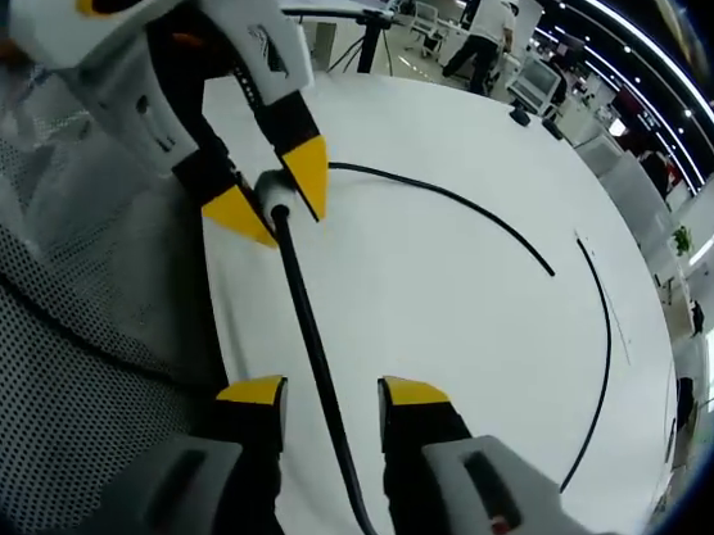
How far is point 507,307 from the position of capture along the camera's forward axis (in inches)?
10.00

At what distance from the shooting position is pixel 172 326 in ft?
0.526

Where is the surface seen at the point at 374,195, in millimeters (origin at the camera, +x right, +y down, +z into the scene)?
(19, -75, 278)

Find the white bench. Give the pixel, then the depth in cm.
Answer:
(478, 322), 23.5 cm

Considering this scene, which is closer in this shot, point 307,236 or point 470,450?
point 470,450

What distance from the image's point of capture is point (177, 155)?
8.3 cm

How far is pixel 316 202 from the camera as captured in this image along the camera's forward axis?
0.127 meters

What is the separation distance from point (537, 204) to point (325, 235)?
1.230ft

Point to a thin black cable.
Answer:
[307, 316]

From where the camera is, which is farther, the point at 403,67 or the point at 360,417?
the point at 403,67

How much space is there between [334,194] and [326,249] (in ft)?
0.219

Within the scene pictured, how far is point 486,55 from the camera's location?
241.5 cm

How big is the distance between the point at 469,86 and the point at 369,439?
4317 mm

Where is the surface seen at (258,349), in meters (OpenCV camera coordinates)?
(-0.069, 0.059, 0.177)

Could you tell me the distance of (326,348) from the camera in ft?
0.627

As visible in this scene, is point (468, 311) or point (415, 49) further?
point (415, 49)

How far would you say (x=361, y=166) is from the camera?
29.0 centimetres

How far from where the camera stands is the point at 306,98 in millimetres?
352

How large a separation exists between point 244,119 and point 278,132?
10.48 inches
